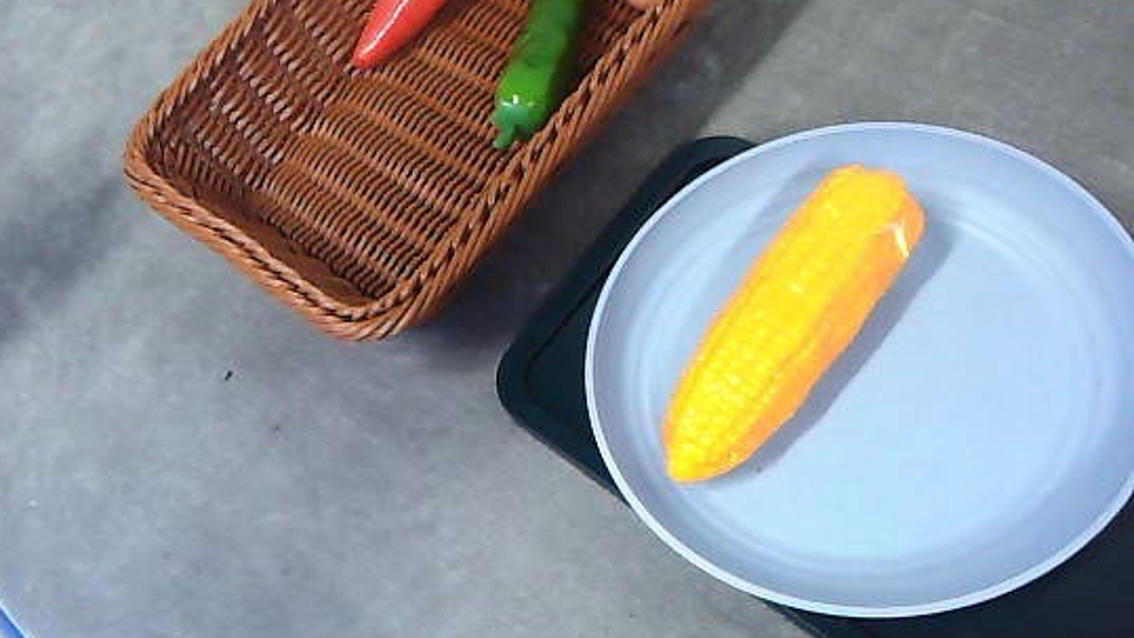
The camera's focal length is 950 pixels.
In the real world, how wide is the yellow-orange ridged toy corn cob located at (794, 321)? Roughly is fine.
4 centimeters, roughly.
please estimate depth for the round light-blue plastic plate located at (987, 483)
Roughly is fine.
Close to 34 centimeters.
Tell me the actual length of the yellow-orange ridged toy corn cob located at (794, 321). Roughly is fine.
Looks like 13 centimeters.
